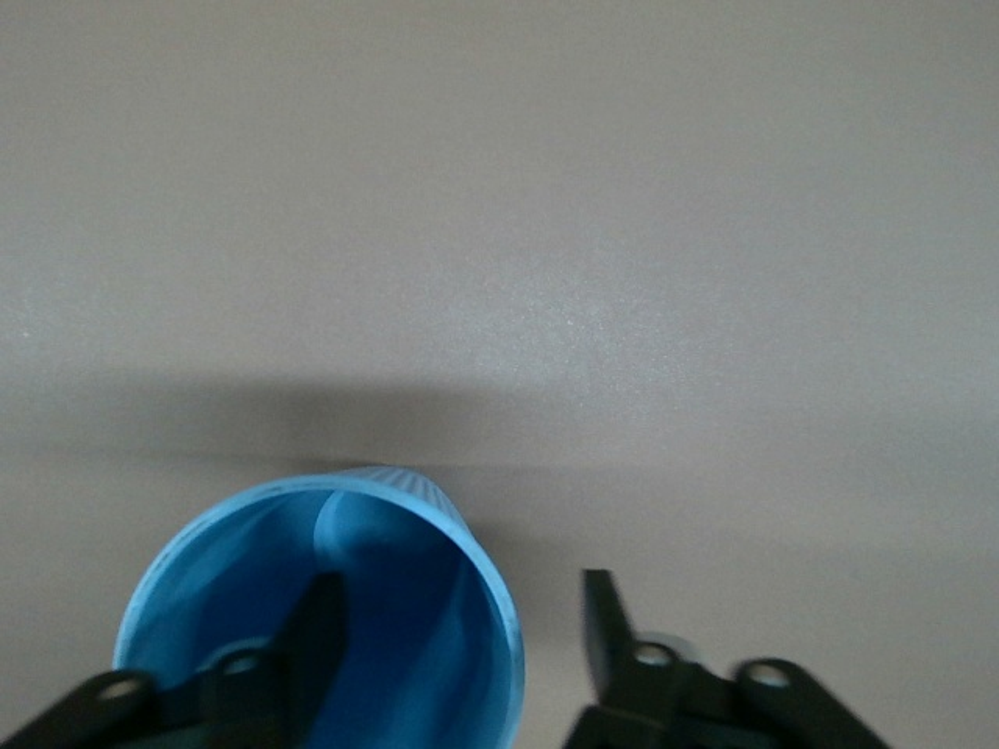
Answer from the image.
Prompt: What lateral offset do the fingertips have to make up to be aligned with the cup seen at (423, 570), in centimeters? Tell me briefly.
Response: Should be 1.7 cm to the left.

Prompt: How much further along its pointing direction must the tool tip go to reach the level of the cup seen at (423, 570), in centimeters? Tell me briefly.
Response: I'd say 5.1 cm.

